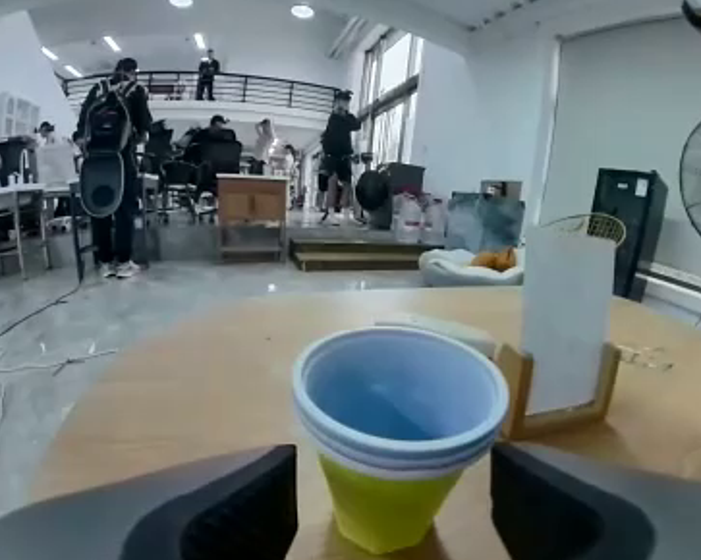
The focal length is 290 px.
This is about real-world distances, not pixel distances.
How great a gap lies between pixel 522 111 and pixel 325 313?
3219mm

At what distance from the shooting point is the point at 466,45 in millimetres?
2900

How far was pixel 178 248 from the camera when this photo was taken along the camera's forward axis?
2734mm

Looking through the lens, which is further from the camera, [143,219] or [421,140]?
[421,140]

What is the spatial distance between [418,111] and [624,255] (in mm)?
3890

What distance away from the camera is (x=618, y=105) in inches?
65.30

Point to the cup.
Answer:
(398, 433)

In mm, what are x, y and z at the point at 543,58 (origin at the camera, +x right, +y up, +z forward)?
(1761, 2218, 2079)

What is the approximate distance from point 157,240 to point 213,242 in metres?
0.545

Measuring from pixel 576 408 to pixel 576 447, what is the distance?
34 mm

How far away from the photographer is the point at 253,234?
285.1 cm

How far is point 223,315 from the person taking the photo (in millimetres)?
350

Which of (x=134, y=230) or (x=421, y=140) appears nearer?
(x=134, y=230)

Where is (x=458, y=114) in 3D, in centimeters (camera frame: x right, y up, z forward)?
(132.3, 216.7, 333.4)

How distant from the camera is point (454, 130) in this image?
342.1cm

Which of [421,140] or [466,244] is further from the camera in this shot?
[421,140]

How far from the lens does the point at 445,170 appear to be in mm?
3669

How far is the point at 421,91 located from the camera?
4.039m
